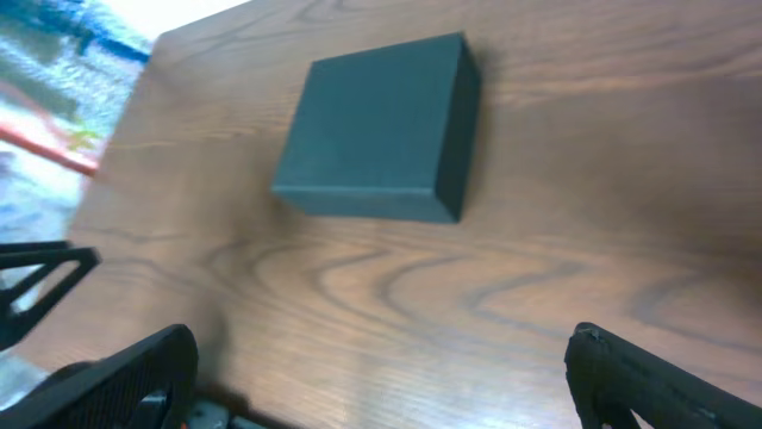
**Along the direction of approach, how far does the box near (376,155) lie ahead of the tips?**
30.4 cm

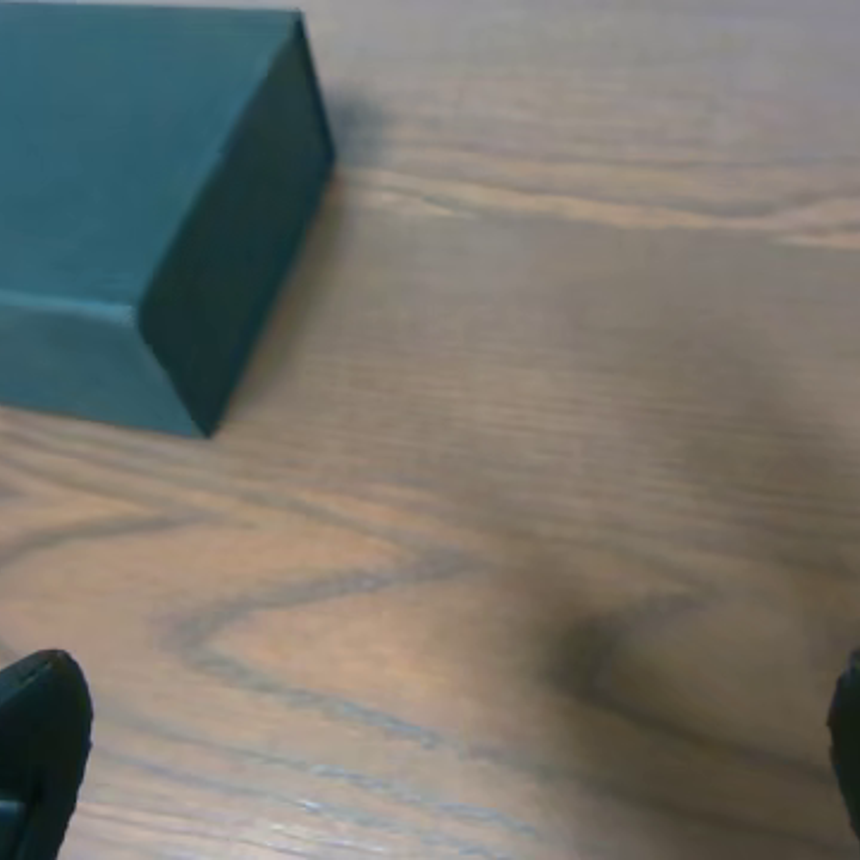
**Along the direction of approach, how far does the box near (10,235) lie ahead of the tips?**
21.5 cm

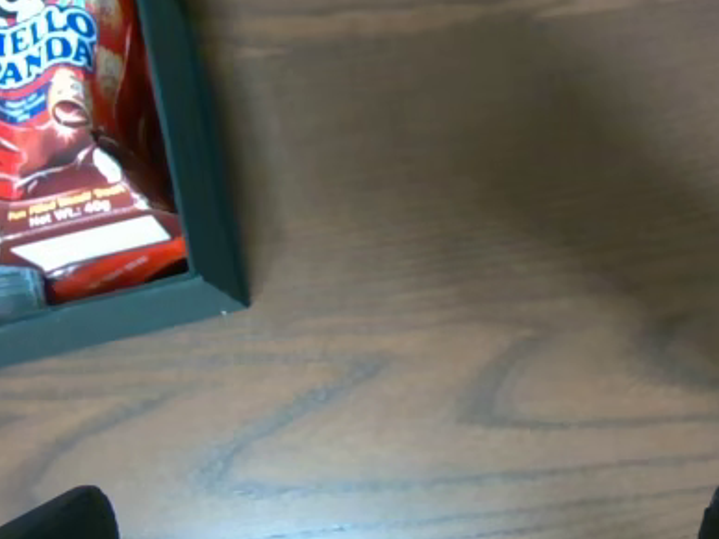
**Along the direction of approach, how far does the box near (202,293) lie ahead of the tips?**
16.9 cm

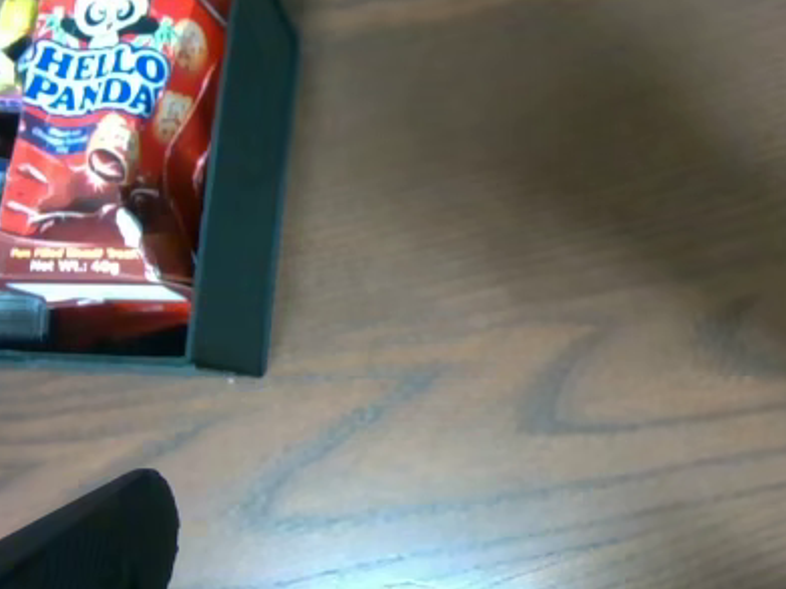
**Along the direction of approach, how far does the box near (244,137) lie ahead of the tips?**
20.5 cm

